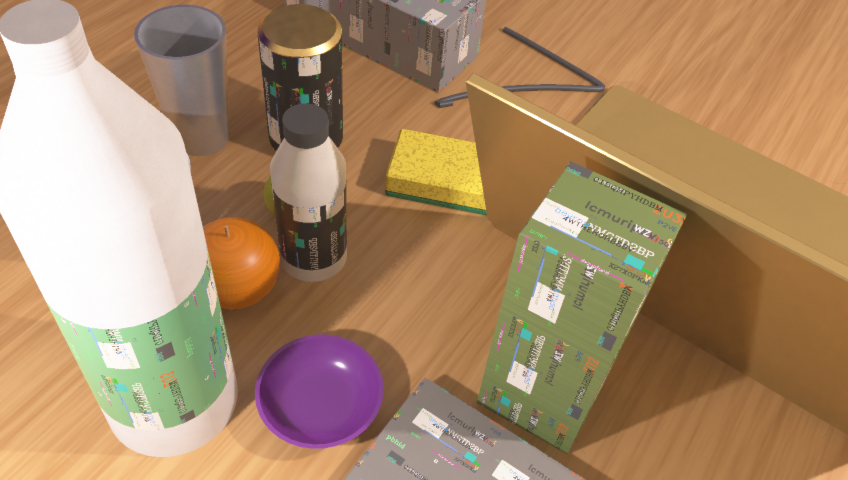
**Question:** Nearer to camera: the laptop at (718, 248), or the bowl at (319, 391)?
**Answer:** the laptop

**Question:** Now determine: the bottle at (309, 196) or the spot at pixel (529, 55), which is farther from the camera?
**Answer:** the spot at pixel (529, 55)

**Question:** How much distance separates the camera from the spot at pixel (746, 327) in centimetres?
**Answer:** 53.5 centimeters

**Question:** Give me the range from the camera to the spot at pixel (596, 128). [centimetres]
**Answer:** 74.9 centimeters

